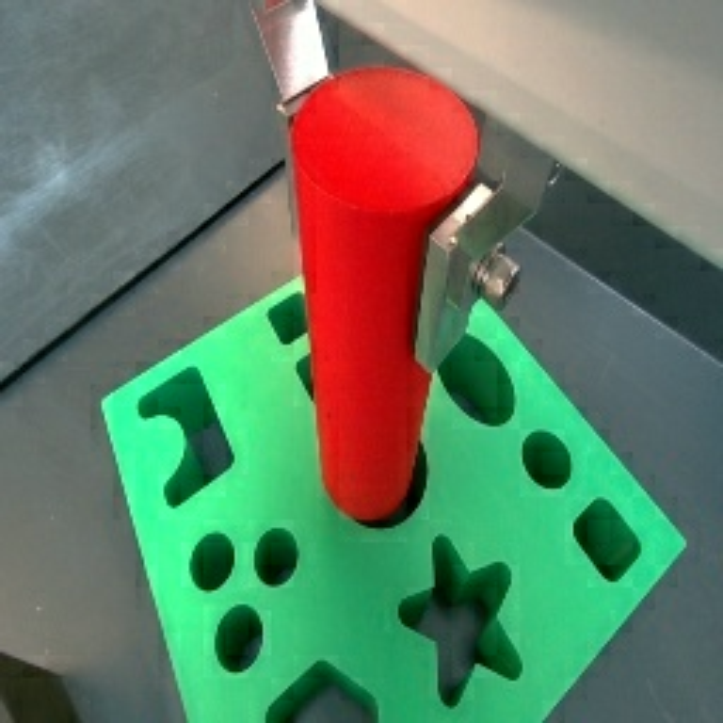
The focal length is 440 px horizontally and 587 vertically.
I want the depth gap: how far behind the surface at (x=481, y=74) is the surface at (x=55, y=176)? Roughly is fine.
Approximately 262 millimeters
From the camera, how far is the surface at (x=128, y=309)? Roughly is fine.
Approximately 356 millimeters
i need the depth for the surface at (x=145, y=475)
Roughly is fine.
Approximately 236 millimeters
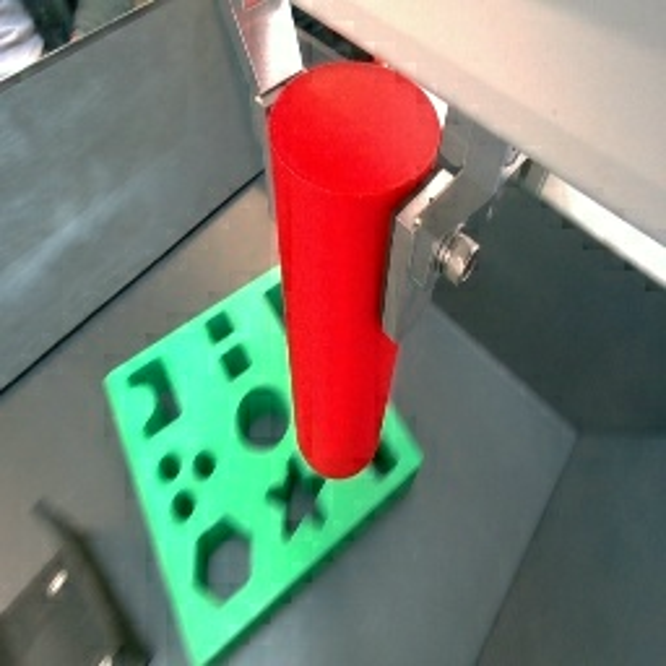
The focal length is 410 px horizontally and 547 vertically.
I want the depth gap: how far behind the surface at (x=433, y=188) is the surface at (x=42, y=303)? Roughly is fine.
Approximately 362 millimeters
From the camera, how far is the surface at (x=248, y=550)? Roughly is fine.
Approximately 381 millimeters
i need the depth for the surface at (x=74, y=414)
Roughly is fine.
Approximately 444 millimeters
